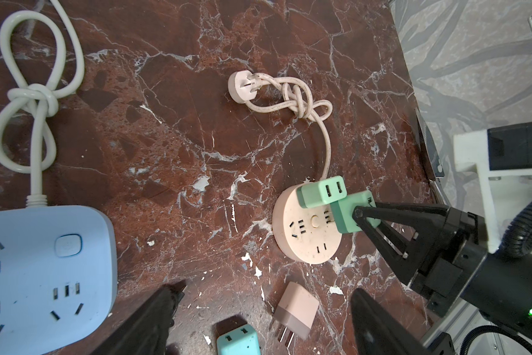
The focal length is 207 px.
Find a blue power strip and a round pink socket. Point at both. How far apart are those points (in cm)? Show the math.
Blue power strip: pixel (32, 271), depth ≈ 14.9 cm
Round pink socket: pixel (304, 236), depth ≈ 26.3 cm
Offset in the image plane ≈ 21.9 cm
Depth offset = 26.3 − 14.9 = 11.4 cm
Distance = √(offset in the image plane² + depth offset²) = √(21.9² + 11.4²) = 24.7 cm
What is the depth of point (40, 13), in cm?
19.0
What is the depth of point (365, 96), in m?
0.420
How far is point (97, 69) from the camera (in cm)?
21.5
